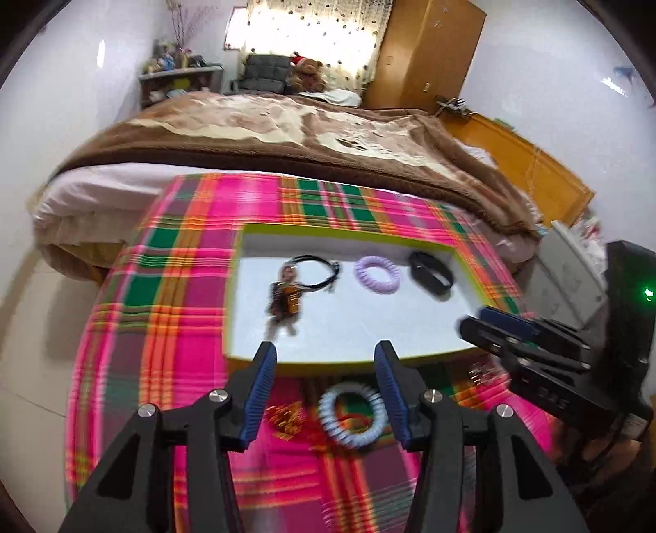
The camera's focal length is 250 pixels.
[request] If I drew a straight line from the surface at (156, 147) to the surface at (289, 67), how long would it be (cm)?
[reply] About 211.1 centimeters apart.
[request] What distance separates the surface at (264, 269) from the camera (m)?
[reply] It's 0.252 meters away.
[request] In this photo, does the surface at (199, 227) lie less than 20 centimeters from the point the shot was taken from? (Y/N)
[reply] N.
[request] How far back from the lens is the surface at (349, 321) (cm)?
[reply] 23.2 centimeters or so.
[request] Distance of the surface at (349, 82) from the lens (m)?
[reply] Its depth is about 1.948 meters.
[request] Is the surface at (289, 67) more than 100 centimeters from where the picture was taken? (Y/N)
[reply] Y.
